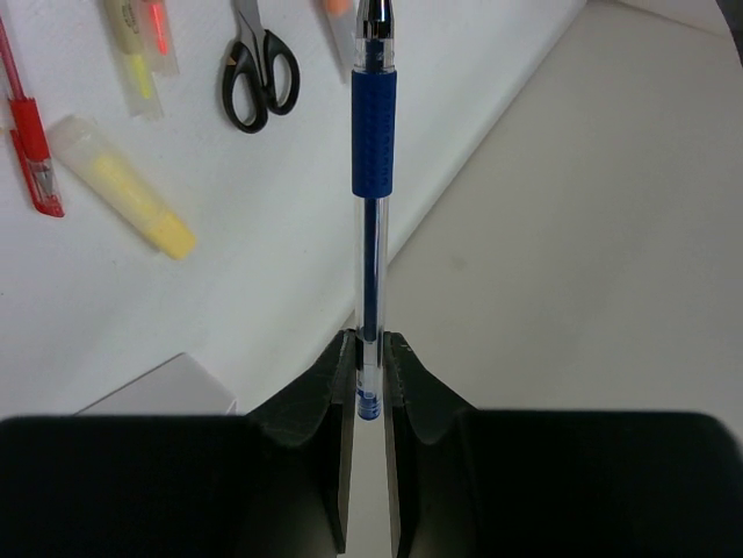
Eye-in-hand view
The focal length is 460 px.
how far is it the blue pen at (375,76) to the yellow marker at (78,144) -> 213 millimeters
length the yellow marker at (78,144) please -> 115 millimeters
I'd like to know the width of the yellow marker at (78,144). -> 25 millimeters
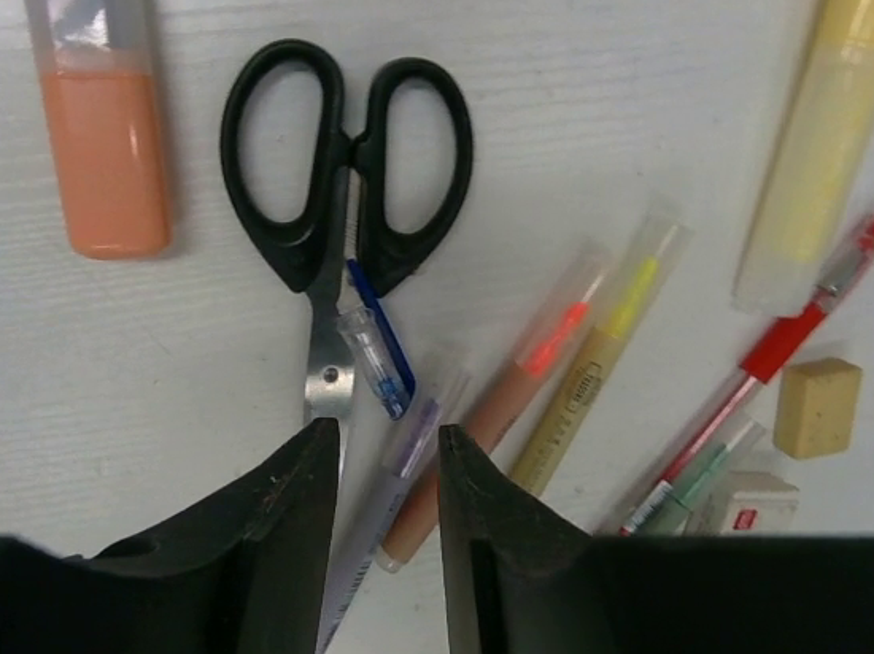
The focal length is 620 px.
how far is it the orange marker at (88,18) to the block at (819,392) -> 237 millimeters
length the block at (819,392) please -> 35 millimeters
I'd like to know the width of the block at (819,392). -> 25 millimeters
